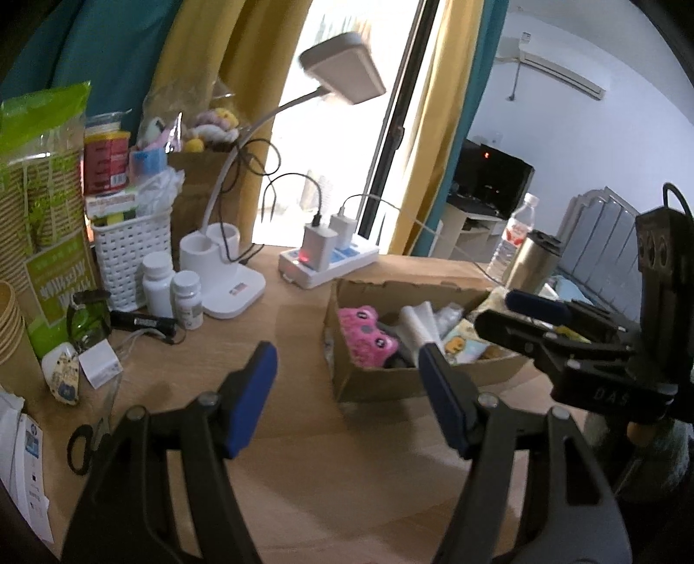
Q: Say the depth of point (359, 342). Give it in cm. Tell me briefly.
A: In this image, the depth of point (359, 342) is roughly 25.7 cm.
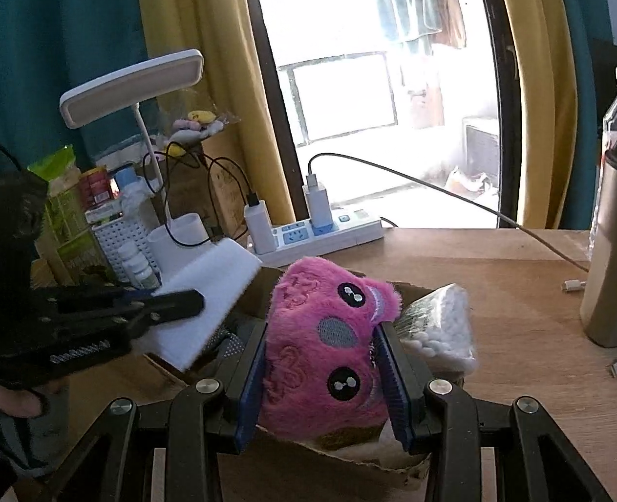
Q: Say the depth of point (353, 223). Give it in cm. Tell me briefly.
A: In this image, the depth of point (353, 223) is roughly 40.7 cm.
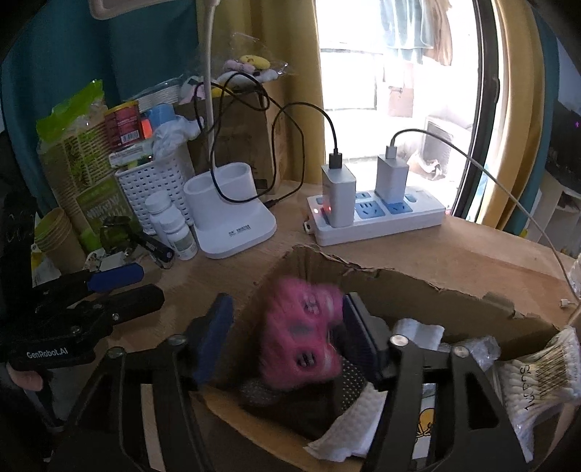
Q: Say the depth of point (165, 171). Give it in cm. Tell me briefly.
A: In this image, the depth of point (165, 171) is roughly 25.1 cm.
